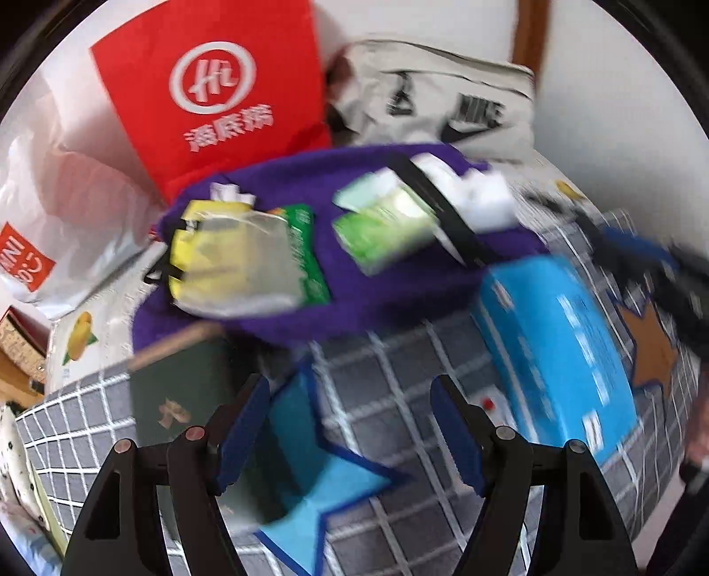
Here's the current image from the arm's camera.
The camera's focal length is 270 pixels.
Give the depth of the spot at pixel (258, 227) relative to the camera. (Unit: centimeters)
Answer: Roughly 22.7 centimeters.
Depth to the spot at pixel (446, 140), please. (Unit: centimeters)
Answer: Roughly 28.8 centimeters.
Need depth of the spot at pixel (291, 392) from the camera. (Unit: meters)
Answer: Roughly 0.186 meters.
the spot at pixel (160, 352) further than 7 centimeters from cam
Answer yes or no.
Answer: Yes.
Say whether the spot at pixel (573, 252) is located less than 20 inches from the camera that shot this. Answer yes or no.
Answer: Yes.
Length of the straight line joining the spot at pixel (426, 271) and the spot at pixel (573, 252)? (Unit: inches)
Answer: Roughly 7.8 inches.
